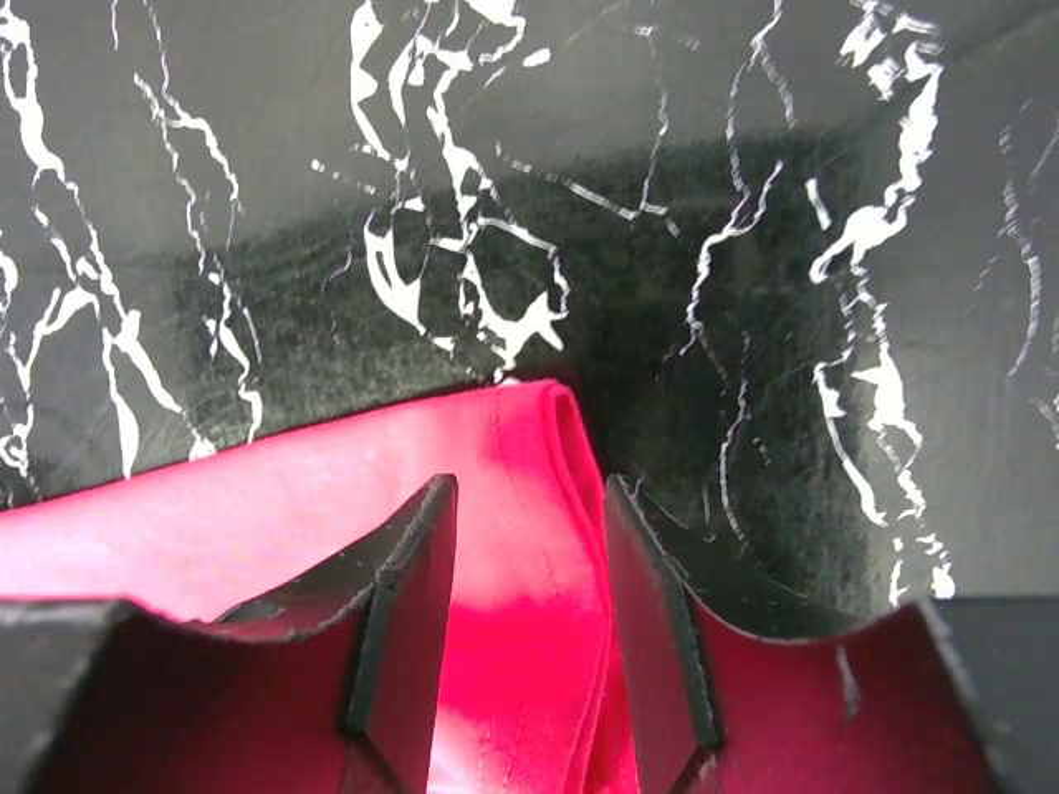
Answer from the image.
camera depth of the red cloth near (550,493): 159 mm
